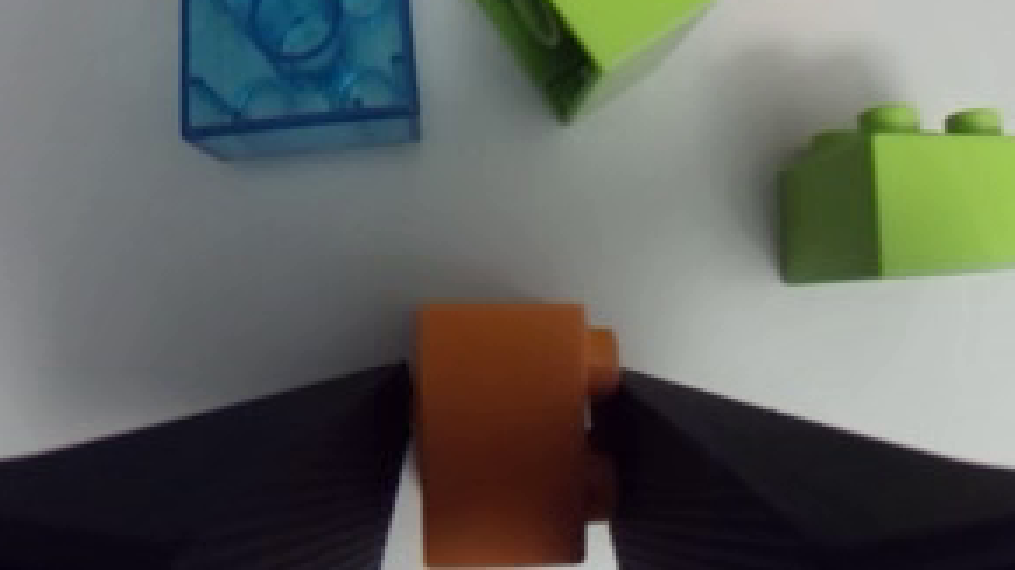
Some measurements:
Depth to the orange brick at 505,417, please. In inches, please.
3.5 inches
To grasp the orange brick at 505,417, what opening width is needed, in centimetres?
2.0 centimetres
